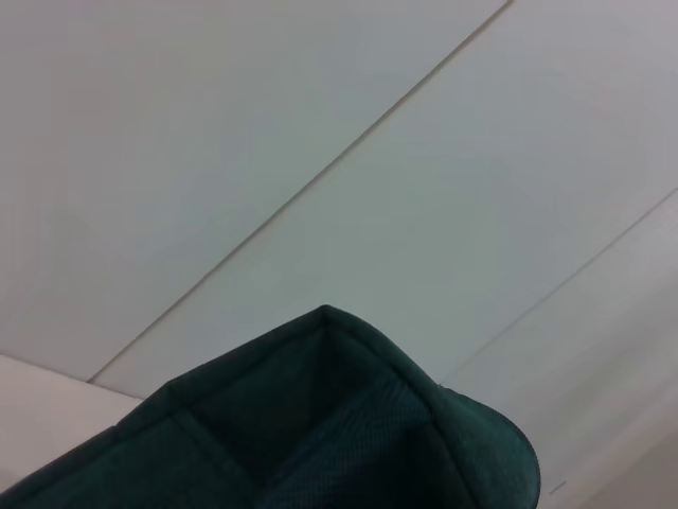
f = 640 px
The surface at (434, 349) is it farther from camera than the surface at (152, 147)? Answer yes or no.

Yes.

Report the depth value at the surface at (111, 129). In mm, please.

328 mm.

So how far away from us is the surface at (673, 433) in this picture, in mm?

1492 mm.

Depth of the surface at (464, 58) minus depth of the surface at (137, 51), in mm?

101 mm.

What's the spatial distance between the surface at (123, 330) and the surface at (673, 433), in mm?

1451 mm.

Let me know the depth of the surface at (123, 330). In mm, please.

425 mm.

How far is the surface at (152, 147) from the surface at (434, 349), in mm?

397 mm.

The surface at (137, 51) is how far from the surface at (464, 58), in mm?

204 mm.

